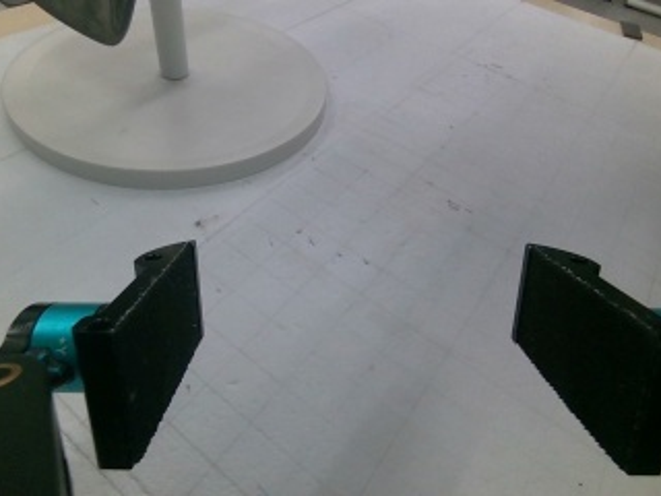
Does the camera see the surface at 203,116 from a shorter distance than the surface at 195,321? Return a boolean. False
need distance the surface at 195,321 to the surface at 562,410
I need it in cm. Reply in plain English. My estimate is 16.7 cm.
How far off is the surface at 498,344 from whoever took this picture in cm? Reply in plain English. It's roughly 21.0 cm from the lens.
